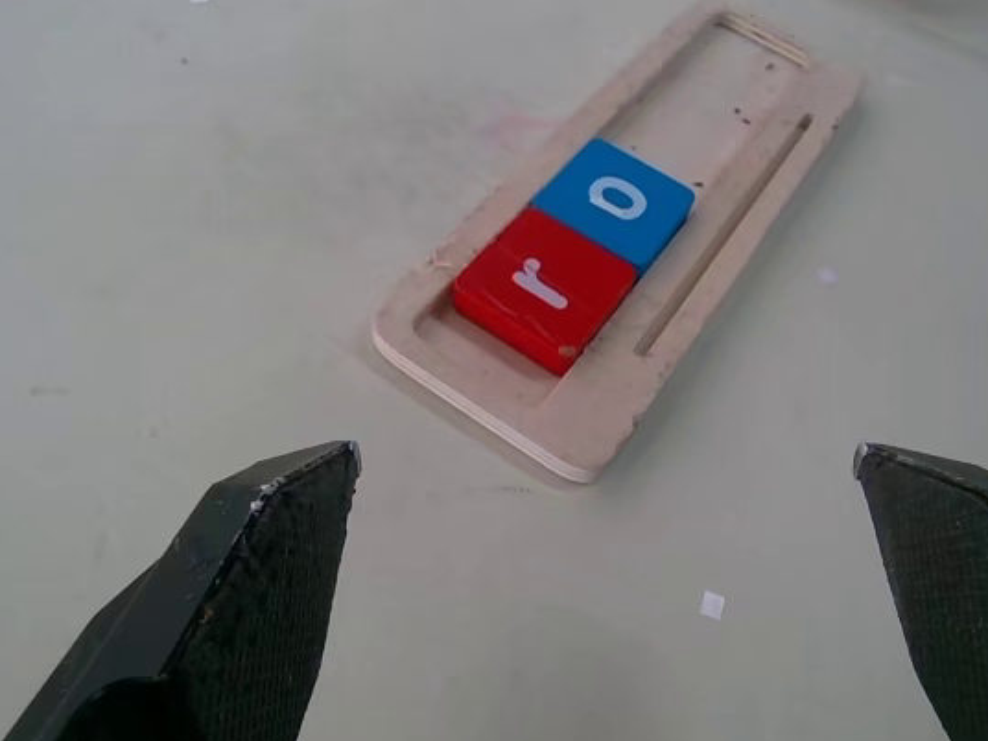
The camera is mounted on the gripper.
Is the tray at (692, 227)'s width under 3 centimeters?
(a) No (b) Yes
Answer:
(a) No
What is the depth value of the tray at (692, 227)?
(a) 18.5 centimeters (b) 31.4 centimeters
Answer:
(a) 18.5 centimeters
